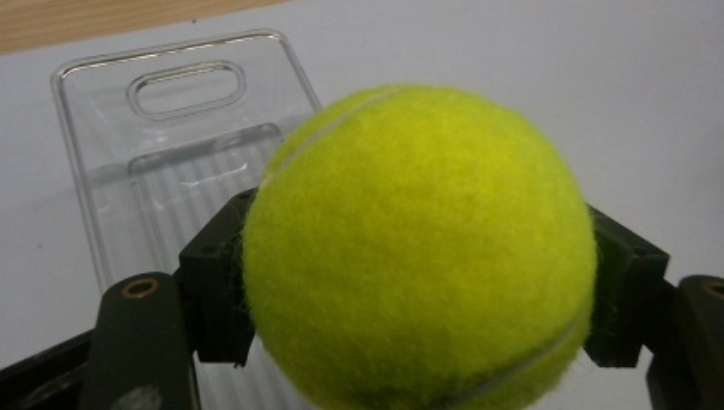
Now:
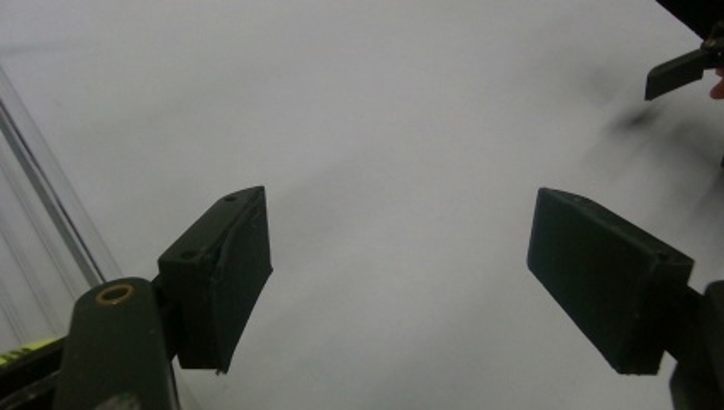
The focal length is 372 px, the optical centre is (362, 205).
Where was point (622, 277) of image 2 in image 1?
on the gripper
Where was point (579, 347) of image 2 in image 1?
out of view
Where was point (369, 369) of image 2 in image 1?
out of view
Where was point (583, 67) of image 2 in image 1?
out of view
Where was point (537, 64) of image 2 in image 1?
[709, 166]
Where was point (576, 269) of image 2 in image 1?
on the gripper
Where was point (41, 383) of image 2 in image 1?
on the gripper
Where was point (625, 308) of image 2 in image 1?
on the gripper
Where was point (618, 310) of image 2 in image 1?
on the gripper
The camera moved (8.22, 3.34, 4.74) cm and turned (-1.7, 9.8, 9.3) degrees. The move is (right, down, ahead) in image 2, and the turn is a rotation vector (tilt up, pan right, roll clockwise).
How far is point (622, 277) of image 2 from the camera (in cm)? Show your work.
Same point in image 1: it moves with the camera, so can't triangulate
Depth ~ 7.4 cm
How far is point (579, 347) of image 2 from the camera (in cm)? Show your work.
Same point in image 1: out of view, so can't triangulate
Depth ~ 20.7 cm
